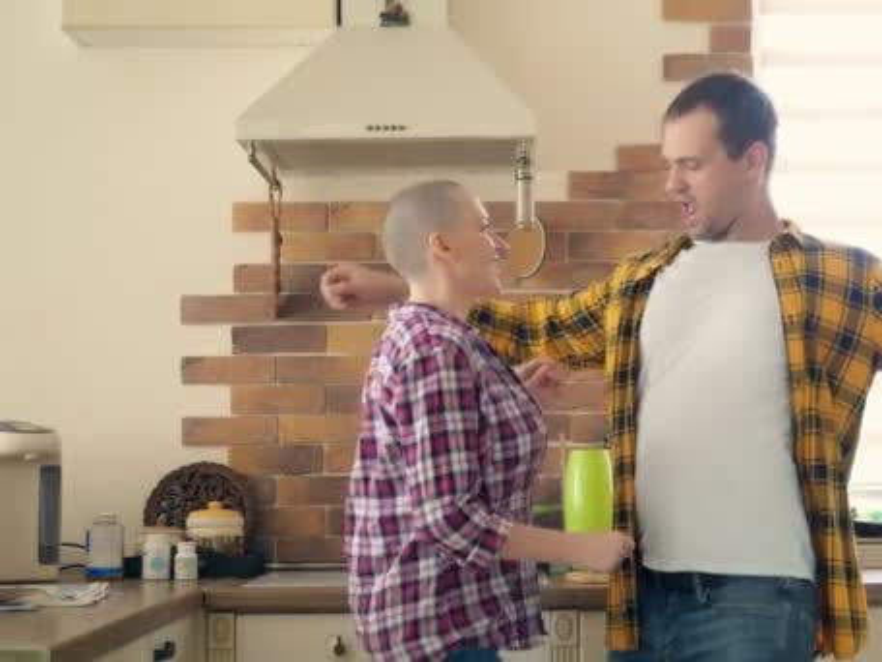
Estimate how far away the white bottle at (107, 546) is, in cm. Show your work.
Endpoints: (105, 514), (105, 579)
Real size ≈ 13.5 cm
Size in the image = 579 - 514 = 65 px
Focal length ≈ 1520 px
Distance = focal length × real size / size in the image = 1520 × 13.5 / 65 = 315.7 cm
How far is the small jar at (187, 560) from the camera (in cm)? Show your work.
Endpoints: (186, 541), (186, 580)
Real size ≈ 8.1 cm
Size in the image = 580 - 541 = 39 px
Distance = focal length × real size / size in the image = 1520 × 8.1 / 39 = 315.7 cm
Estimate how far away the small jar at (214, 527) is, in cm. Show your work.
Endpoints: (184, 527), (245, 527)
Real size ≈ 12.8 cm
Size in the image = 245 - 184 = 61 px
Distance = focal length × real size / size in the image = 1520 × 12.8 / 61 = 319.0 cm
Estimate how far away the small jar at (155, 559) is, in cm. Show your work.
Endpoints: (157, 532), (156, 580)
Real size ≈ 9.8 cm
Size in the image = √((157 - 156)² + (580 - 532)²) = 48 px
Distance = focal length × real size / size in the image = 1520 × 9.8 / 48 = 310.3 cm
